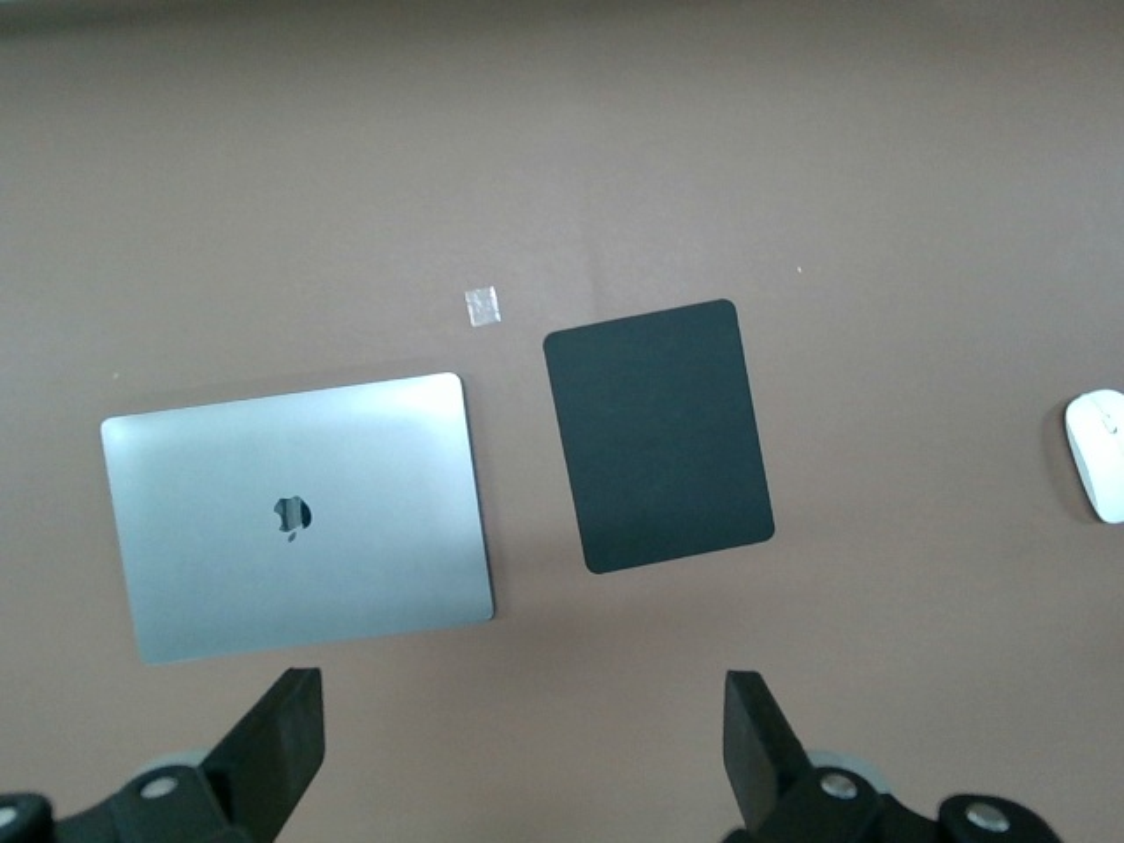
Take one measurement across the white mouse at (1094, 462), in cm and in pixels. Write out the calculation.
Actual size ≈ 9.6 cm
Opposite edges: (1094, 392), (1094, 506)
Apparent size = 506 - 392 = 114 px
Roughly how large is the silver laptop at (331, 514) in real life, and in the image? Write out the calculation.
Actual size ≈ 30.5 cm
Opposite edges: (119, 543), (476, 495)
Apparent size = sqrt((476 - 119)^2 + (543 - 495)^2) = 360 px
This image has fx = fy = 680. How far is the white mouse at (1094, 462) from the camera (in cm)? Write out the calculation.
Depth = focal length * actual size / apparent size = 680 * 9.6 / 114 = 57.3 cm
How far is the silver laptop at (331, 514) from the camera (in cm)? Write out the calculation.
Depth = focal length * actual size / apparent size = 680 * 30.5 / 360 = 57.6 cm
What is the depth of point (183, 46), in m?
0.556
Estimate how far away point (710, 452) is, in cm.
57.5
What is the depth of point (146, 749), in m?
0.589
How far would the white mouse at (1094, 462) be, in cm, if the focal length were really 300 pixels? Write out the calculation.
Depth = focal length * actual size / apparent size = 300 * 9.6 / 114 = 25.3 cm
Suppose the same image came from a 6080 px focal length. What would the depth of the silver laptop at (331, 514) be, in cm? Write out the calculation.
Depth = focal length * actual size / apparent size = 6080 * 30.5 / 360 = 515.1 cm
